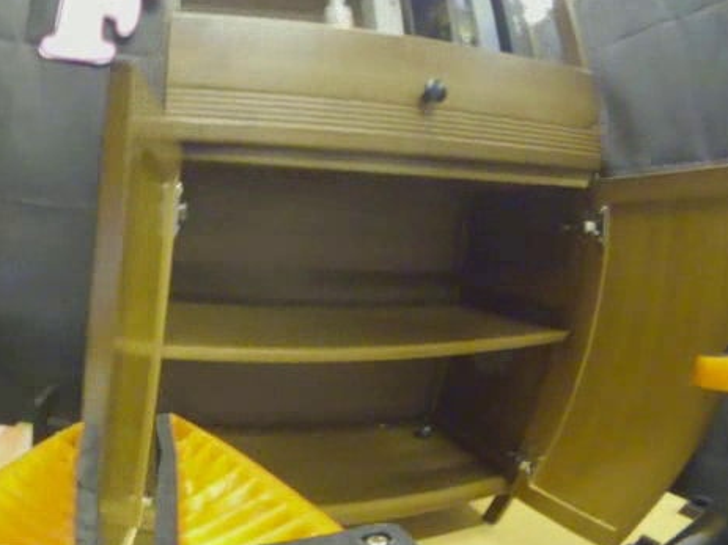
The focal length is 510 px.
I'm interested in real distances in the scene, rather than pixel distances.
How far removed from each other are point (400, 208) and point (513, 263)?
0.268 metres

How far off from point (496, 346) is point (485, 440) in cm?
32.4

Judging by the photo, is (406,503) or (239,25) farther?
(406,503)

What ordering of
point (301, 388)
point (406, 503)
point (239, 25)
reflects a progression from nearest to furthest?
1. point (239, 25)
2. point (406, 503)
3. point (301, 388)

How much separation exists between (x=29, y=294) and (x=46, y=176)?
0.289m

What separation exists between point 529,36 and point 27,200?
1.021 m

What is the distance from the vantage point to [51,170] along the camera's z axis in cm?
85.8

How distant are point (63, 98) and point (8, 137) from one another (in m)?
0.162

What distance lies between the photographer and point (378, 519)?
0.661 metres

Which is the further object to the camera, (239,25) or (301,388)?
(301,388)

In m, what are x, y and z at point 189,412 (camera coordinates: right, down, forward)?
(-0.301, 0.309, 0.888)

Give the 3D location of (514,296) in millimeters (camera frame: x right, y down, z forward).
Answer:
(272, 55, 861)

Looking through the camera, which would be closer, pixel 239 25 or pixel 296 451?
pixel 239 25

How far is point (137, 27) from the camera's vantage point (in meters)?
0.943

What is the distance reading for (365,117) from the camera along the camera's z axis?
53.1 cm

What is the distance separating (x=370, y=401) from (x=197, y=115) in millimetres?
753

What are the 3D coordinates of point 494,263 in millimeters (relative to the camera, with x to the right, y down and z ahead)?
(252, -9, 938)

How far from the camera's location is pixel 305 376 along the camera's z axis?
95.6 centimetres

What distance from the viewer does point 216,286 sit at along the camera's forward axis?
0.892 metres

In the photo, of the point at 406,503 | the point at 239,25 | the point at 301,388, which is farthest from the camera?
the point at 301,388

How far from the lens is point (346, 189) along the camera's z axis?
95.3 cm

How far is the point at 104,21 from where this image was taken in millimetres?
899

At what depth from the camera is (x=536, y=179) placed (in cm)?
63.2
